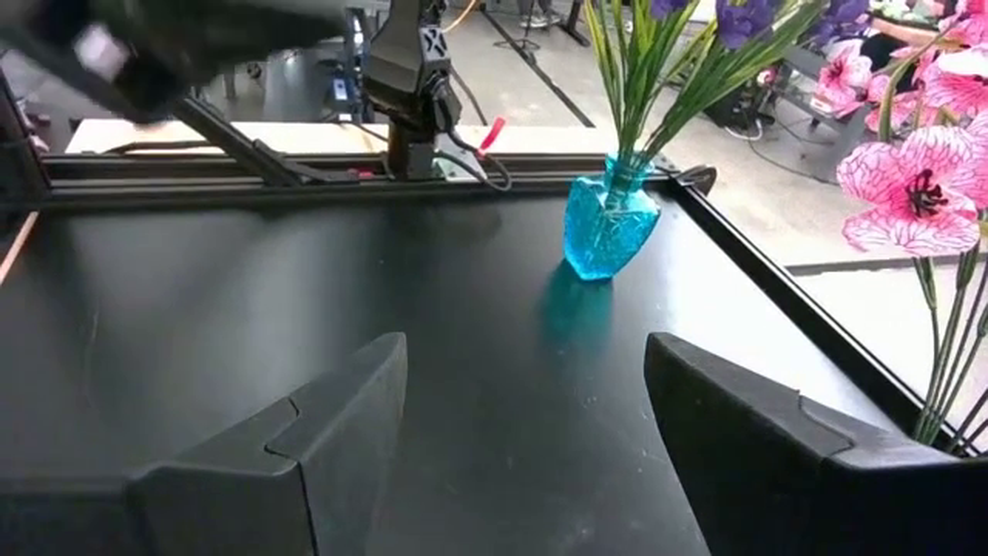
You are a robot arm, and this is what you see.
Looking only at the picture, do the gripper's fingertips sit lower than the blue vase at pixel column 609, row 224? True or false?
True
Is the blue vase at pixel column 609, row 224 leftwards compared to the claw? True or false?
False
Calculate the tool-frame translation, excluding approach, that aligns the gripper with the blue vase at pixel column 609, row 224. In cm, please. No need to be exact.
Right: 10 cm; down: 7 cm
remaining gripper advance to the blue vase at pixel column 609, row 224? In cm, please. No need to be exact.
36 cm
